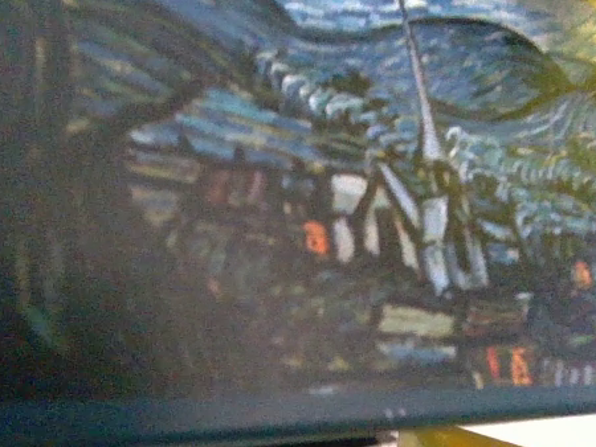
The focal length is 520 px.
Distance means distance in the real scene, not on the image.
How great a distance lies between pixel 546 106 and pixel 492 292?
0.094 ft

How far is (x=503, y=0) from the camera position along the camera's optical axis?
0.221 feet

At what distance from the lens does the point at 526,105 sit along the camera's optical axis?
0.205 feet

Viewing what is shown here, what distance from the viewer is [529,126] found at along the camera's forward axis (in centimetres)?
6.3

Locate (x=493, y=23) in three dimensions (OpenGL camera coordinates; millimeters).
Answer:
(23, 24, -64)

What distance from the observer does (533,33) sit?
0.068 metres

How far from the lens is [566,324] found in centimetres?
5.4

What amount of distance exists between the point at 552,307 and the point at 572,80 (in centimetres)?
3.3

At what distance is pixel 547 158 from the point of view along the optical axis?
0.062m

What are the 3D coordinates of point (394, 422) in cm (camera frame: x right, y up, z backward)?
(0.7, -1.5, -3.9)

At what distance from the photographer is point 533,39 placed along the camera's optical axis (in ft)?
0.222

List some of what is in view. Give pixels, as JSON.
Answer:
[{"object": "starry-night box", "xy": [293, 199]}]

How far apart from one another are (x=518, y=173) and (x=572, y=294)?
0.56 inches

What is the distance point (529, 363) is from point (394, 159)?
2.3 cm

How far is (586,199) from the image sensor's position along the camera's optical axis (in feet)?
0.210
